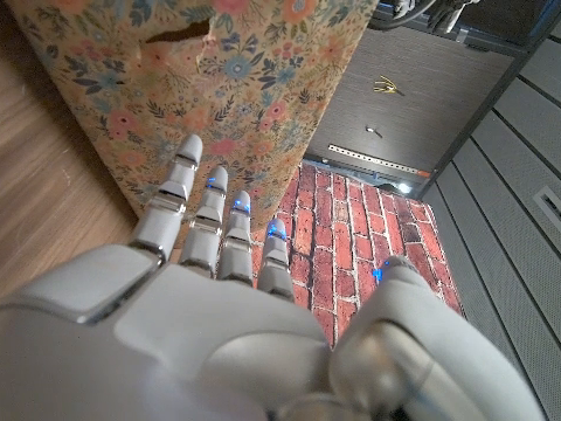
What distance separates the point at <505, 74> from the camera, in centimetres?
168.2 cm, roughly.
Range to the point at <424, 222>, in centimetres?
I'd estimate 106.3 cm.
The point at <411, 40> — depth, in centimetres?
Roughly 163.5 cm from the viewpoint.
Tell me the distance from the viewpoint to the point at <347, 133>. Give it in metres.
Estimated at 2.101 m.
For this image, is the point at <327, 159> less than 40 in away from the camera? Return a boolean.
False
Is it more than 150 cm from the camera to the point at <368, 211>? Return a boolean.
False
